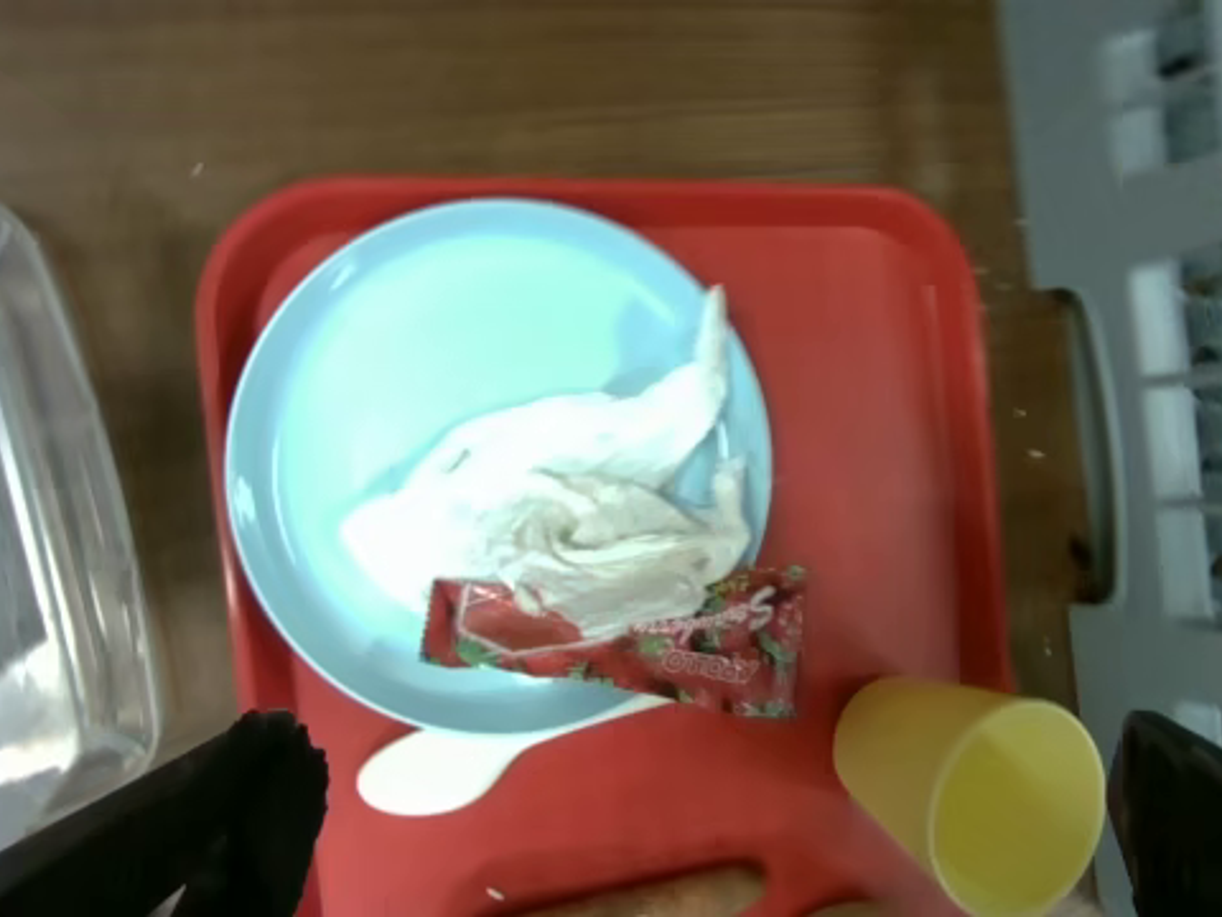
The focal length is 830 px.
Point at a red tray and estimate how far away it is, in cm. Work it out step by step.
Position in the image: (673, 790)
Edges: (223, 548), (997, 544)
Span in pixels = sqrt((997 - 223)^2 + (548 - 544)^2) = 774 px
True span: about 29.9 cm
Distance from the camera = focal length * true span / span in pixels = 830 * 29.9 / 774 = 32.1 cm
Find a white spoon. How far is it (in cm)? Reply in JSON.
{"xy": [436, 767], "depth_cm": 28.8}
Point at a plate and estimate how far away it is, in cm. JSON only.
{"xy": [497, 304], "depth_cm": 29.5}
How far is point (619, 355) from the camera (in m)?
0.31
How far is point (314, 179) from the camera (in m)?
0.28
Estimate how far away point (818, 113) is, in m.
0.35
